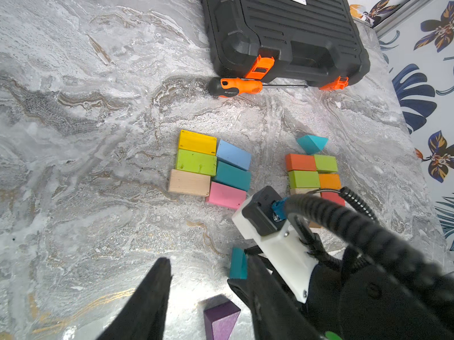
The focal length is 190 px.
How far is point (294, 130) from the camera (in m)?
0.392
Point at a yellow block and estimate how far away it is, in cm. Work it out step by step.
Position in the image: (195, 142)
Opposite edges: (179, 138), (216, 146)
Apparent size = √((216 − 179)² + (146 − 138)²) = 38 px
Actual size ≈ 5.9 cm
Distance from the camera = focal length × actual size ÷ apparent size = 190 × 5.9 ÷ 38 = 29.5 cm
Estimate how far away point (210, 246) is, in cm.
27.6
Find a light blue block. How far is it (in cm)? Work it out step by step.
Position in the image: (237, 157)
Opposite edges: (217, 148), (250, 163)
Apparent size = √((250 − 217)² + (163 − 148)²) = 36 px
Actual size ≈ 6.0 cm
Distance from the camera = focal length × actual size ÷ apparent size = 190 × 6.0 ÷ 36 = 31.7 cm
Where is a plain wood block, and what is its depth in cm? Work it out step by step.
Position in the image: (189, 183)
Opposite edges: (169, 180), (209, 186)
Apparent size = √((209 − 169)² + (186 − 180)²) = 40 px
Actual size ≈ 5.9 cm
Distance from the camera = focal length × actual size ÷ apparent size = 190 × 5.9 ÷ 40 = 28.0 cm
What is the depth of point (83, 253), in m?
0.221
